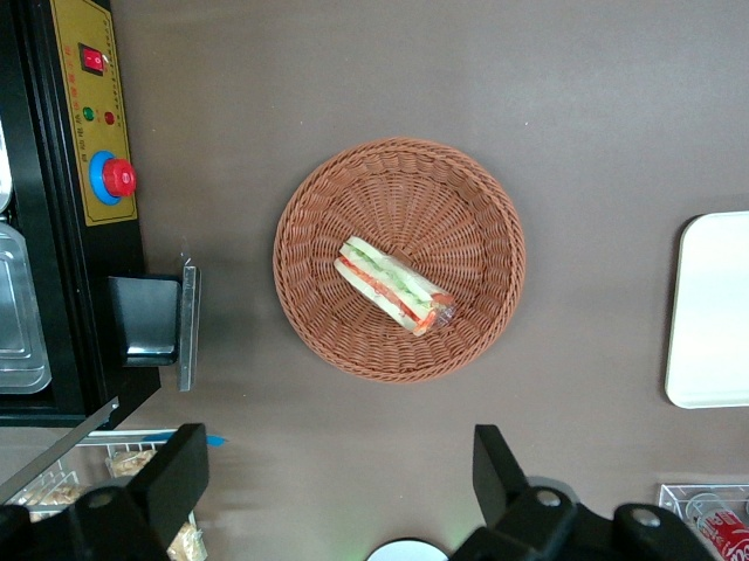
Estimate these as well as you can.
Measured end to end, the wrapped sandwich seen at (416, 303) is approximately 166 millimeters.
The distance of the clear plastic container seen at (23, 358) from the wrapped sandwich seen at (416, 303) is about 438 millimeters.
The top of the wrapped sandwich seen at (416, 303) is 128 millimeters above the table.
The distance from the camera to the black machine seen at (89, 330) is 479 millimeters.
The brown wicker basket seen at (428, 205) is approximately 290 millimeters in width.
